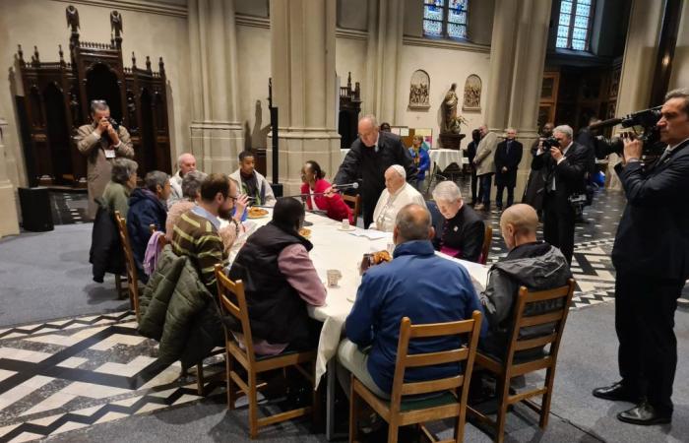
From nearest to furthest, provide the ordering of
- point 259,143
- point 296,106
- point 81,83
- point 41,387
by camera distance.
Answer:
point 41,387
point 296,106
point 81,83
point 259,143

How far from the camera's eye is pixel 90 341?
3.37 m

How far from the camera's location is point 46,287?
4320mm

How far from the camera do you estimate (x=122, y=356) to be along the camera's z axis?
10.4 ft

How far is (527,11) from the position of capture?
867 centimetres

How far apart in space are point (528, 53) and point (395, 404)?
874cm

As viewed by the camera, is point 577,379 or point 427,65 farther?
point 427,65

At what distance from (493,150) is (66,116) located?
8.25 meters

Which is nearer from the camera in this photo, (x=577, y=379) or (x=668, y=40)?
(x=577, y=379)

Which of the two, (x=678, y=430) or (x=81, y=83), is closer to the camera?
(x=678, y=430)

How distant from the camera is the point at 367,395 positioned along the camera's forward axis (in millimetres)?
2037

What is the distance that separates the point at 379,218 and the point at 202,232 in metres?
1.88

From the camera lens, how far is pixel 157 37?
10.1 meters

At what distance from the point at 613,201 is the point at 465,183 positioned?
3.58 m

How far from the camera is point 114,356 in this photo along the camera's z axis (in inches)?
125

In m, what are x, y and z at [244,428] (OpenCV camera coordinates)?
(-0.53, 1.10, 2.43)

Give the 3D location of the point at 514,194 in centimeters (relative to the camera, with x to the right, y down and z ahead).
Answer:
(348, -55, 941)

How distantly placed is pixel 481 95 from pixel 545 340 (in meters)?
13.5

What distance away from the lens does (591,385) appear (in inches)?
114

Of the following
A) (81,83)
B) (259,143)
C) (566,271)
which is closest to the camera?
(566,271)

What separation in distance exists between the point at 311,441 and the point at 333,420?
0.16m

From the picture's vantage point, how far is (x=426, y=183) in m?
11.2

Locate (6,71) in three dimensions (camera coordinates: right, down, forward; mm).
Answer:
(-6406, -2844, 8695)
